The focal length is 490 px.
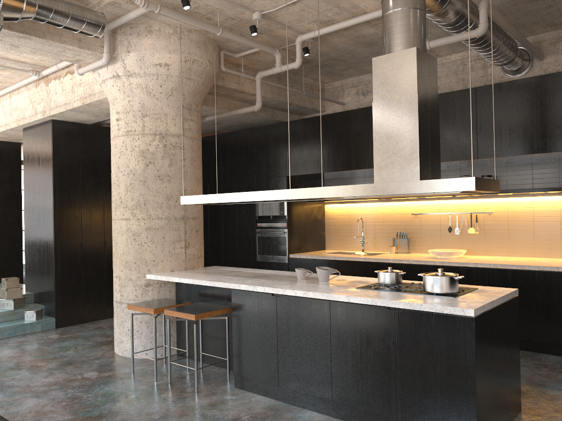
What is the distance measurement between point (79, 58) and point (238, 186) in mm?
3525

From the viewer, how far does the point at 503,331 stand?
11.4 ft

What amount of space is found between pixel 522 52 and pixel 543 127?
1468 mm

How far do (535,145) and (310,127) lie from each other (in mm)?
3089

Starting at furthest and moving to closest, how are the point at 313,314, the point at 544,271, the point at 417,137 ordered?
the point at 544,271 > the point at 313,314 > the point at 417,137

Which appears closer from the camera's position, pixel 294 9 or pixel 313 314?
pixel 313 314

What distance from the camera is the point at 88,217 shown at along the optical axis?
740 centimetres

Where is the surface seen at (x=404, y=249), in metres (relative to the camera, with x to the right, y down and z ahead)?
(1.84, 0.59, 7.26)

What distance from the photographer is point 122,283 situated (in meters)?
5.53

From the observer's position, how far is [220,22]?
560cm

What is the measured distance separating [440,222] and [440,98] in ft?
6.24

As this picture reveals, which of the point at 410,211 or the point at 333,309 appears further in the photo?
the point at 410,211

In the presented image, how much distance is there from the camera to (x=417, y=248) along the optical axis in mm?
7261

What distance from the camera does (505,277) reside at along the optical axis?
551 centimetres

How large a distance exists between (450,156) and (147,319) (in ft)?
13.2

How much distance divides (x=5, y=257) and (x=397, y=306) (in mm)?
7950

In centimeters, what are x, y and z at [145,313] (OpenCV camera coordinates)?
(-137, 104, 491)

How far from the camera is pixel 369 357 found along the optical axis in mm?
3511

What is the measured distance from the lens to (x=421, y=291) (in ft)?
12.1

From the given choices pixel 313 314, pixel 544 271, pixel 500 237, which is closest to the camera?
pixel 313 314

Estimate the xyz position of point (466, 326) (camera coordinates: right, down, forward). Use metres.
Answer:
(1.17, 0.73, 3.06)

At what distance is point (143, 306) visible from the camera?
4776 mm
